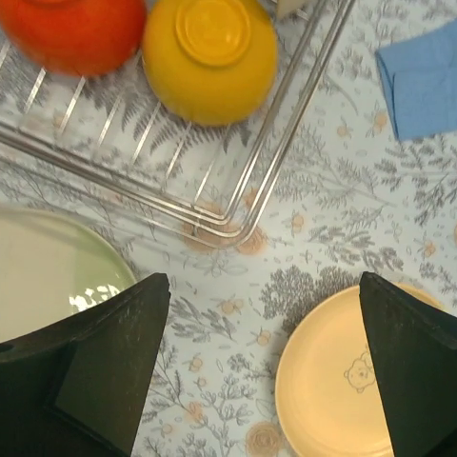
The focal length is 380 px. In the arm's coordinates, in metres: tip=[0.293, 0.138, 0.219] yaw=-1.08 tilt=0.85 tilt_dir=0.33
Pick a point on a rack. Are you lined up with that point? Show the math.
Rack: at (194, 181)
Spot straight below the gripper: (229, 245)
Gap right in the image ≈ -0.032 m
Gap up in the image ≈ 0.059 m
Image right, in the arm's axes = (cos(yaw), sin(yaw)) = (cos(-1.08), sin(-1.08)) = (0.471, -0.882)
Image up, in the arm's axes = (-sin(yaw), cos(yaw)) = (0.882, 0.471)
Move = gap right × image right + gap up × image up = -0.032 × (0.471, -0.882) + 0.059 × (0.882, 0.471) = (0.037, 0.056) m
New position = tip + move = (0.293, 0.138) + (0.037, 0.056) = (0.330, 0.194) m
Distance to move = √(0.037² + 0.056²) = 0.067 m
Lined up (within 0.02 m)? 0.067 ≥ 0.02, so no
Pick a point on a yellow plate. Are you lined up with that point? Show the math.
Yellow plate: at (329, 409)
Spot straight below the gripper: (229, 245)
Gap right in the image ≈ 0.100 m
Gap up in the image ≈ -0.169 m
Image right, in the arm's axes = (cos(yaw), sin(yaw)) = (cos(-1.08), sin(-1.08)) = (0.471, -0.882)
Image up, in the arm's axes = (-sin(yaw), cos(yaw)) = (0.882, 0.471)
Move = gap right × image right + gap up × image up = 0.100 × (0.471, -0.882) + (-0.169) × (0.882, 0.471) = (-0.102, -0.168) m
New position = tip + move = (0.293, 0.138) + (-0.102, -0.168) = (0.191, -0.030) m
Distance to move = √((-0.102)² + (-0.168)²) = 0.197 m
Lined up (within 0.02 m)? 0.197 ≥ 0.02, so no
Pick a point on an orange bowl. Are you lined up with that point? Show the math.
Orange bowl: at (73, 37)
Spot straight below the gripper: (229, 245)
Gap right in the image ≈ -0.111 m
Gap up in the image ≈ 0.148 m
Image right, in the arm's axes = (cos(yaw), sin(yaw)) = (cos(-1.08), sin(-1.08)) = (0.471, -0.882)
Image up, in the arm's axes = (-sin(yaw), cos(yaw)) = (0.882, 0.471)
Move = gap right × image right + gap up × image up = -0.111 × (0.471, -0.882) + 0.148 × (0.882, 0.471) = (0.078, 0.168) m
New position = tip + move = (0.293, 0.138) + (0.078, 0.168) = (0.371, 0.306) m
Distance to move = √(0.078² + 0.168²) = 0.185 m
Lined up (within 0.02 m)? 0.185 ≥ 0.02, so no
